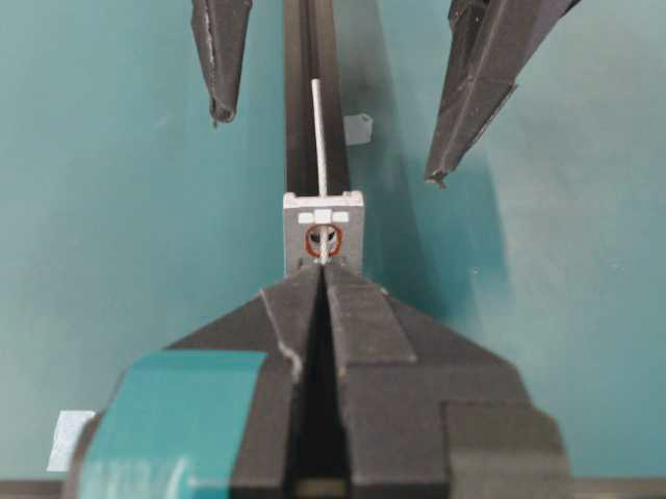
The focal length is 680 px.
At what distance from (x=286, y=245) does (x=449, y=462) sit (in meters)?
0.114

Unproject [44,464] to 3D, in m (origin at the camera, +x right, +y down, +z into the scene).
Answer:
(-0.075, 0.054, 0.179)

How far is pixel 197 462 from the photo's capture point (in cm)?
6.5

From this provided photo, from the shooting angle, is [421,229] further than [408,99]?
No

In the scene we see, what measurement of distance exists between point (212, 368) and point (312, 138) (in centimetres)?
14.2

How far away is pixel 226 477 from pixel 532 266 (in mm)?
182

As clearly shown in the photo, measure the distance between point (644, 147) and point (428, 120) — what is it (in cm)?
8.6

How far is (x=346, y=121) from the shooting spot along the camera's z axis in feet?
0.874

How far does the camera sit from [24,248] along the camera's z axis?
0.220 m

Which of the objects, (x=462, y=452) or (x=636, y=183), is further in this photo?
(x=636, y=183)

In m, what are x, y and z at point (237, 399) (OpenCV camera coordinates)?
(-0.010, 0.015, 0.072)

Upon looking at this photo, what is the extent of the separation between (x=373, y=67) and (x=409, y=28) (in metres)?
0.034

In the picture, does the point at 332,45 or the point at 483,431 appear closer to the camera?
the point at 483,431

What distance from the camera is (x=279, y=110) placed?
26.7 centimetres

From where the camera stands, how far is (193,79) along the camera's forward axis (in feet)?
0.905

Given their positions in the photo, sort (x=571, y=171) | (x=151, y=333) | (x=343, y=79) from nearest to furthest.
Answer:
(x=151, y=333), (x=571, y=171), (x=343, y=79)

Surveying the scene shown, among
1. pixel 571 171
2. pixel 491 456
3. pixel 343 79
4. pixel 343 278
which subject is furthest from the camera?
pixel 343 79

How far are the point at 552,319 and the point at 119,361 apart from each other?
0.439 ft

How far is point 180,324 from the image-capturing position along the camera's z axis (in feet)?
0.676

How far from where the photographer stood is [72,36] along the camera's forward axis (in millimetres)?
290

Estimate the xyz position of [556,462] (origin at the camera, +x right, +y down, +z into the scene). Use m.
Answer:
(0.022, 0.020, 0.067)

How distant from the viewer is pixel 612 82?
0.290m

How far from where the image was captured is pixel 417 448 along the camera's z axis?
0.069 m
